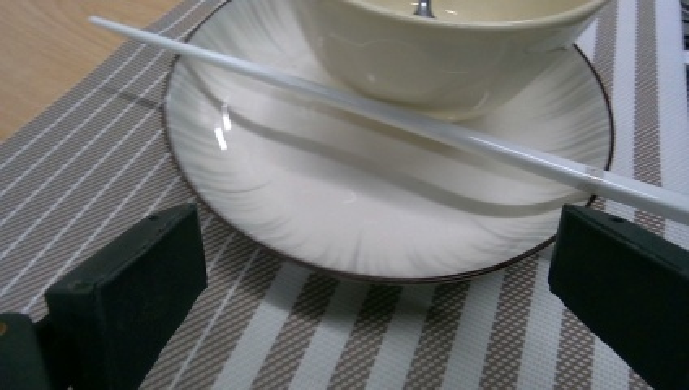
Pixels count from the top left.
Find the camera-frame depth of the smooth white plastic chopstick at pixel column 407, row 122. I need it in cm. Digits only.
13.1
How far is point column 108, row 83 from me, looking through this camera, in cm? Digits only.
19.0
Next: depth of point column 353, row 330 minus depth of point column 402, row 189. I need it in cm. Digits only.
-2.3
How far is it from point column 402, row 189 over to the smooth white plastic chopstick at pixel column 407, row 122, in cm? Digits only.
3.0
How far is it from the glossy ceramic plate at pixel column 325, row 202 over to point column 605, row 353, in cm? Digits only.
11.3
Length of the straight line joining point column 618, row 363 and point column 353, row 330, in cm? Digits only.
9.1
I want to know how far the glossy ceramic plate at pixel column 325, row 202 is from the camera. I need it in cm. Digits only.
14.4
